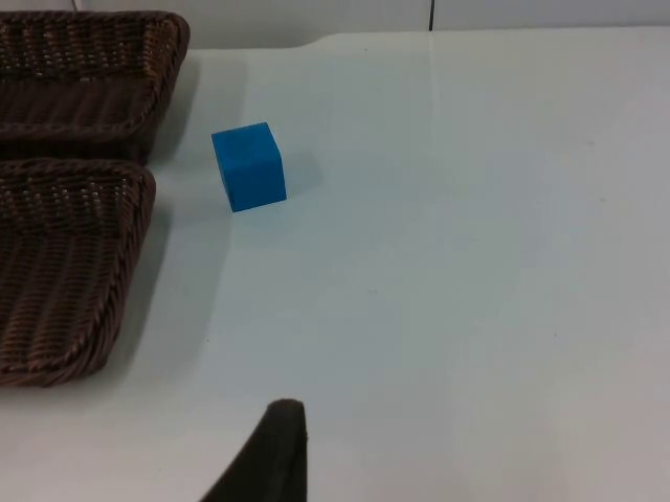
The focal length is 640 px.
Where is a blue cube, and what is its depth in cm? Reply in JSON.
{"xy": [247, 152], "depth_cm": 52.2}
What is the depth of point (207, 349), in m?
0.458
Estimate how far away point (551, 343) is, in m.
0.451
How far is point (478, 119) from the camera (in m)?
0.617
